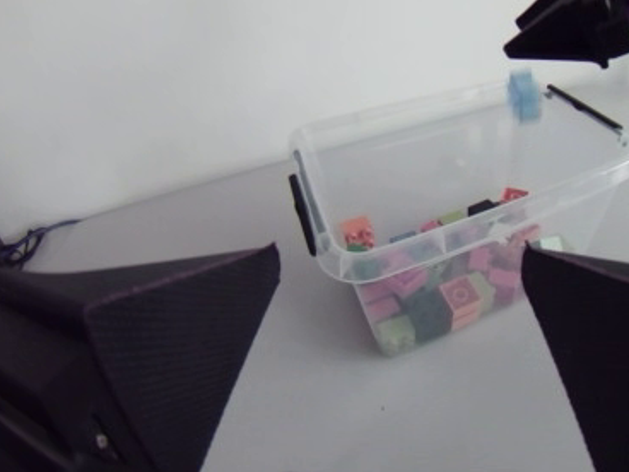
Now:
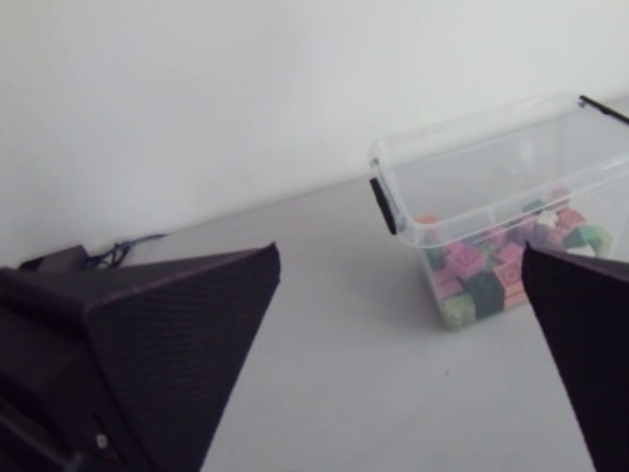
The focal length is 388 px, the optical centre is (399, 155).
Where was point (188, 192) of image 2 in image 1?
[101, 174]
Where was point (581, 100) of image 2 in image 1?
[549, 89]
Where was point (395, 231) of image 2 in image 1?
[315, 252]
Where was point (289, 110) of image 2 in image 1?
[210, 82]
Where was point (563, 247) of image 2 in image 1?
[522, 264]
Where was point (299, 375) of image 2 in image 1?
hidden
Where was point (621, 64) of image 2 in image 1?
hidden
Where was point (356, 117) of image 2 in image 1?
[285, 92]
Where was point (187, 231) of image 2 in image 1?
[101, 218]
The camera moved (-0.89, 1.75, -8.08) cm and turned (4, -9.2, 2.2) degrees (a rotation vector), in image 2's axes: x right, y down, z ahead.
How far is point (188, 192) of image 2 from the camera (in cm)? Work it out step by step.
Same point in image 1: (101, 174)
Lens distortion: too large to triangulate
Estimated depth ≈ 67.0 cm
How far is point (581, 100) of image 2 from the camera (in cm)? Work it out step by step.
Same point in image 1: (549, 89)
Lens distortion: too large to triangulate
Estimated depth ≈ 45.6 cm
